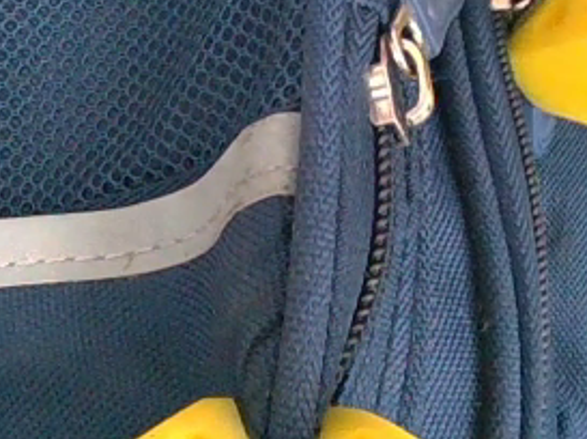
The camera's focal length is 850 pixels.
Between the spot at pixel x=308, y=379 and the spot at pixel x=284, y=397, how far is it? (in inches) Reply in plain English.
The actual distance between the spot at pixel x=284, y=397 and the spot at pixel x=308, y=379 is close to 0.1 in.

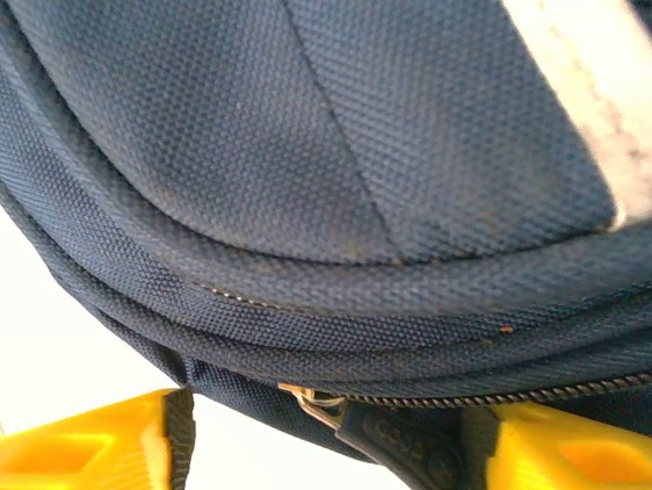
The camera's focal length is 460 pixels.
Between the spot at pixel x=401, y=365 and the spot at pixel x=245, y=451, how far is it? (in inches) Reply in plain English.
The actual distance between the spot at pixel x=245, y=451 and the spot at pixel x=401, y=365 is close to 4.9 in.

